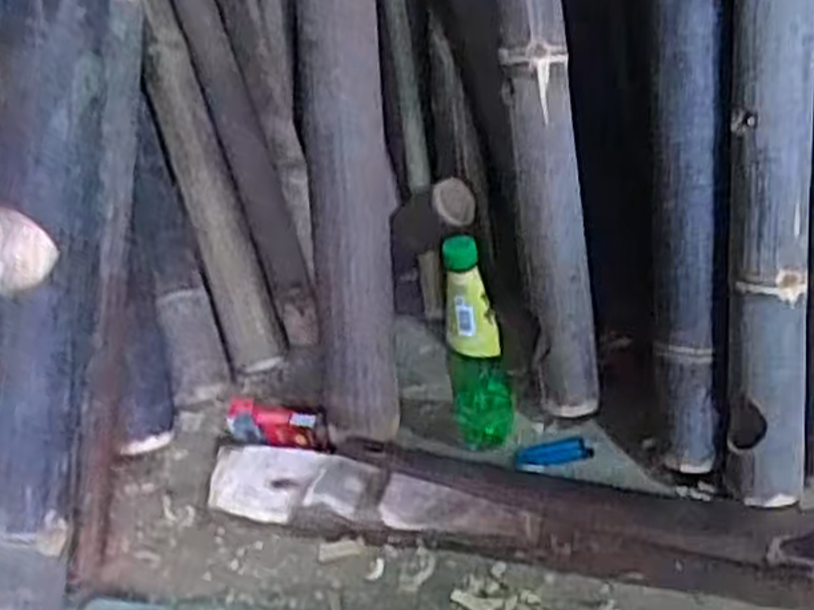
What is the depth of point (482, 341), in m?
0.93
